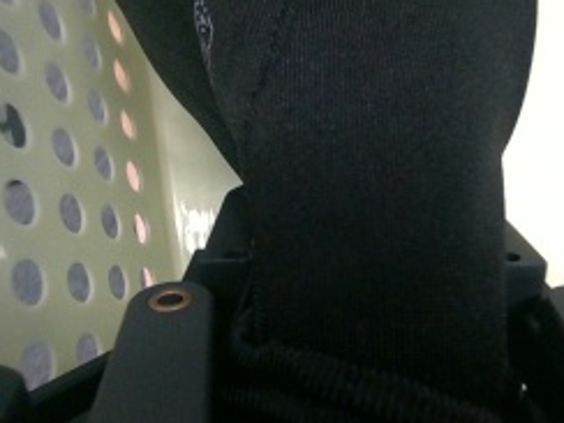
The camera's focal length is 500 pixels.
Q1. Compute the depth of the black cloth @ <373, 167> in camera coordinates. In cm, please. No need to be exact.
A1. 7

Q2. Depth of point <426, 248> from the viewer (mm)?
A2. 65

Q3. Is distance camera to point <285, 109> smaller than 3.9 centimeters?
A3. No.

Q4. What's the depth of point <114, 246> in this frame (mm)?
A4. 126

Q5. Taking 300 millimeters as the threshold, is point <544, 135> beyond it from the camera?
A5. No.

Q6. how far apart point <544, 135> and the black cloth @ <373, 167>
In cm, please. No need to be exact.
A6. 11

